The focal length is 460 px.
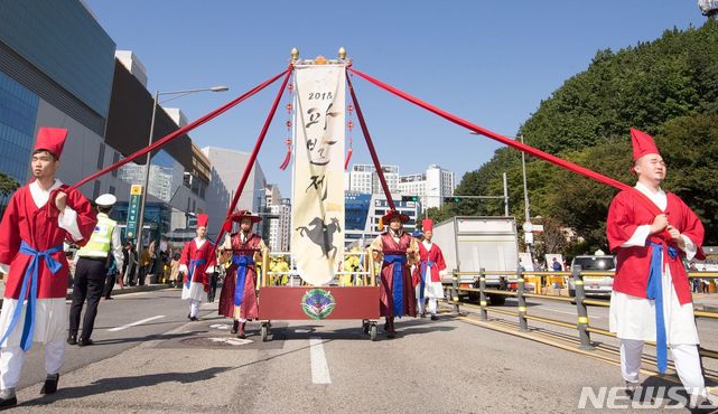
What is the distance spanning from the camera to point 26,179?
186 feet

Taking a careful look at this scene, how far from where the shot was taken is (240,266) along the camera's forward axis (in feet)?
25.2

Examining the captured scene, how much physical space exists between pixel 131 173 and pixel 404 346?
81743 millimetres

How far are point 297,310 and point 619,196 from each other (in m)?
4.61

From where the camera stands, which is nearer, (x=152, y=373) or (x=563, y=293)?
(x=152, y=373)

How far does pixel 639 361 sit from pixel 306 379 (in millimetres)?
3001

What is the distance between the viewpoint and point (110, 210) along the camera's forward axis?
7.58 meters

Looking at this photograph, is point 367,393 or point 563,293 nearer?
point 367,393

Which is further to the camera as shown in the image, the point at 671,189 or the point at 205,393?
the point at 671,189

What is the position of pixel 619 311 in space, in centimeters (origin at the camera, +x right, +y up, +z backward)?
(231, -92, -422)

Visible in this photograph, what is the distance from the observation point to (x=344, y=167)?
7426 mm

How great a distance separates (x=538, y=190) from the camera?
5456cm

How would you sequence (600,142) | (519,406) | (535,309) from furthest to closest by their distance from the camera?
(600,142) > (535,309) > (519,406)

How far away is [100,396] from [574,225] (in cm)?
4451

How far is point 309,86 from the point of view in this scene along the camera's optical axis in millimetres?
7526

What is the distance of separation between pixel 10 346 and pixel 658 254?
5.31m

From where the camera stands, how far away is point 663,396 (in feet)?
14.1

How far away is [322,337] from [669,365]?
4786mm

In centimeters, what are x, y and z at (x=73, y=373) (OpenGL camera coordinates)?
(-294, -171, -472)

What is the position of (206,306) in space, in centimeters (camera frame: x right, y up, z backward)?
(-486, -316, -1473)

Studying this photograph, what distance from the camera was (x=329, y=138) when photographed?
24.2 feet

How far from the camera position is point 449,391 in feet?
14.0

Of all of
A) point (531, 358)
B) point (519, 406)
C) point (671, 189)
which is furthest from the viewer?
point (671, 189)
